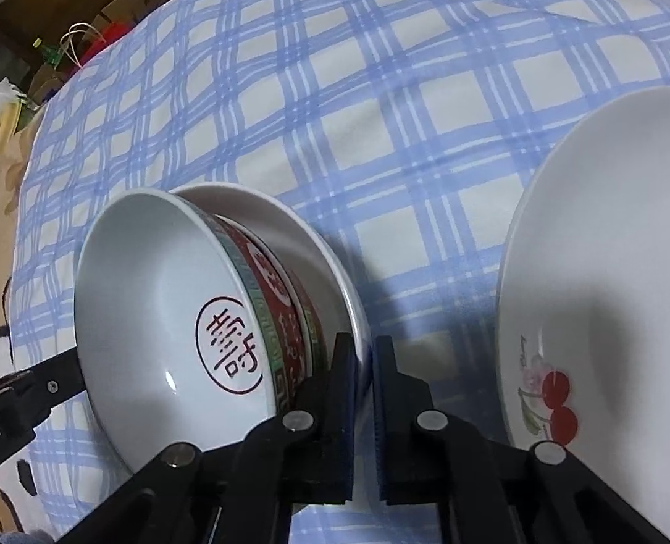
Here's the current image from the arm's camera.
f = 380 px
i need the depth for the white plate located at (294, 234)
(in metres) The camera is 0.139 metres from the white plate located at (294, 234).
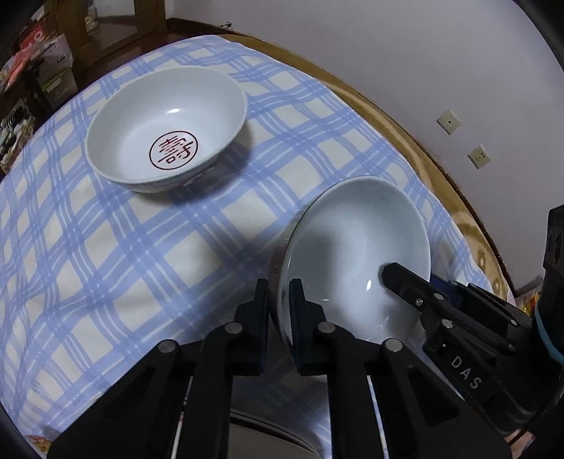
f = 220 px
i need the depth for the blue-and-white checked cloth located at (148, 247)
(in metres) The camera is 0.125 metres from the blue-and-white checked cloth located at (148, 247).
